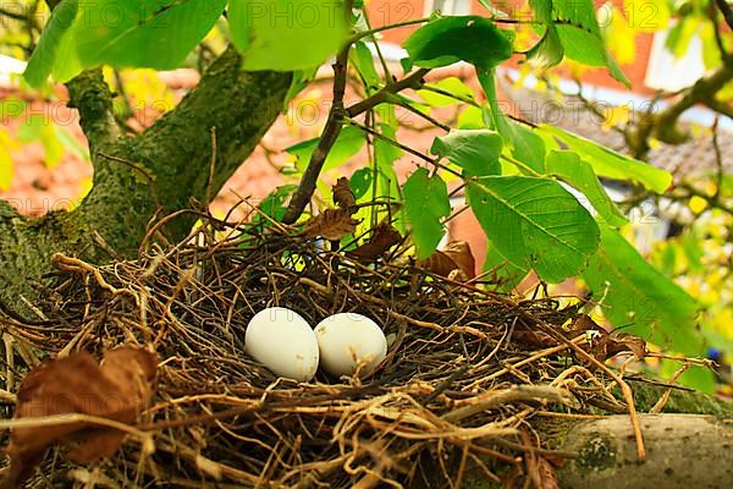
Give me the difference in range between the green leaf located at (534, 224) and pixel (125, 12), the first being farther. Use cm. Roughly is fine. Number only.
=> 9
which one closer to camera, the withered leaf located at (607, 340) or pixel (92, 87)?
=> withered leaf located at (607, 340)
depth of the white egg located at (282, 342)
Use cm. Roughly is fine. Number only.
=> 61
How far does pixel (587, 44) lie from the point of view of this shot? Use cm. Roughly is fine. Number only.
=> 61
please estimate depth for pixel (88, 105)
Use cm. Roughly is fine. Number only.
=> 82
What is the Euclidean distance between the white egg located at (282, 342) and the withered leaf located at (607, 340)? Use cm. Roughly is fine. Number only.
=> 16
